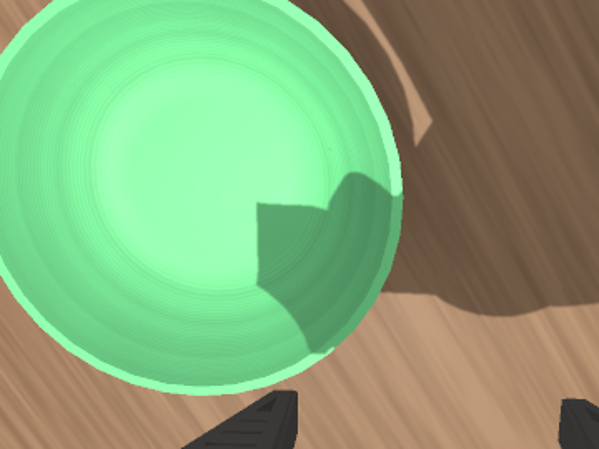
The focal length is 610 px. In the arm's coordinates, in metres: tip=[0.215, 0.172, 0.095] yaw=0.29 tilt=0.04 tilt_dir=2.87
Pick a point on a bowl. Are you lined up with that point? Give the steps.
Bowl: pixel (185, 180)
Where the gripper would land: (425, 320)
Gap right in the picture ~ -0.079 m
Gap up in the picture ~ 0.047 m
Picture right, in the arm's axes = (cos(yaw), sin(yaw)) = (cos(0.29), sin(0.29)) = (0.958, 0.286)
Picture up, in the arm's axes = (-sin(yaw), cos(yaw)) = (-0.286, 0.958)
Move = gap right * picture right + gap up * picture up = -0.079 * (0.958, 0.286) + 0.047 * (-0.286, 0.958) = (-0.089, 0.022) m
Target = tip + move = (0.215, 0.172) + (-0.089, 0.022) = (0.126, 0.194) m
Distance to move = sqrt((-0.089)**2 + 0.022**2) = 0.092 m
Lined up (within 0.02 m)? 0.092 >= 0.02, so no
